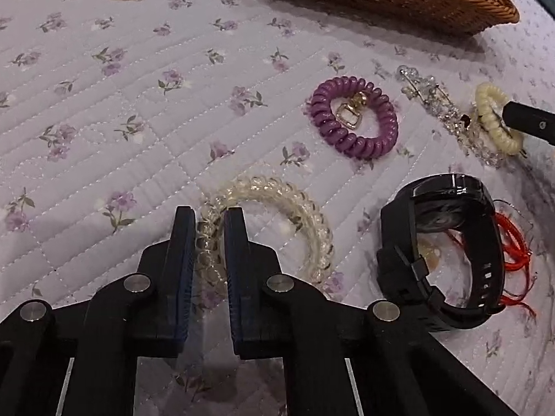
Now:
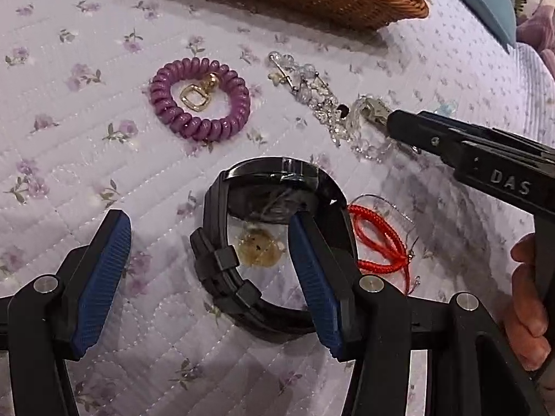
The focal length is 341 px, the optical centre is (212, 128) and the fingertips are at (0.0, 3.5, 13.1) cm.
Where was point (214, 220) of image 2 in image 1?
[406, 236]
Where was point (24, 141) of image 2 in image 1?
[203, 172]
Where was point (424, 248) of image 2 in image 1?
[537, 247]
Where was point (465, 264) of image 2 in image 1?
out of view
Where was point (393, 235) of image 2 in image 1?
[518, 235]
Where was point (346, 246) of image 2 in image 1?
[494, 249]
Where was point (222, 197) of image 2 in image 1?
[411, 214]
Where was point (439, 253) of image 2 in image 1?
[548, 250]
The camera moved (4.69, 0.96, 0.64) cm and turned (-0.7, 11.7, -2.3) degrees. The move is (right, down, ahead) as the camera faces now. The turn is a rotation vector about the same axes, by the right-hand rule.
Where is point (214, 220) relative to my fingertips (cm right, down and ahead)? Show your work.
In image 1: (406, 236)
Lens distortion: too large to triangulate
Estimated depth ≈ 11.5 cm
Right of the camera = (x − centre x) × depth / focal length = (214 − 212) × 11.5 / 341 = 0.1 cm
Down from the camera = (y − centre y) × depth / focal length = (220 − 128) × 11.5 / 341 = 3.1 cm
Offset = (right, down, depth) − fingertips = (0.1, 3.1, 11.5) − (0.0, 3.5, 13.1) = (0.1, -0.4, -1.6) cm
Between the fingers? yes
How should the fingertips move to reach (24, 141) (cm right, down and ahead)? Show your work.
In image 1: (203, 172)
Lens distortion: too large to triangulate
Estimated depth ≈ 12.9 cm
Right of the camera ≈ -8.0 cm
Down from the camera ≈ 0.5 cm
Offset = (right, down, depth) − fingertips = (-8.0, 0.5, 12.9) − (0.0, 3.5, 13.1) = (-8.0, -3.0, -0.2) cm
Between the fingers? no
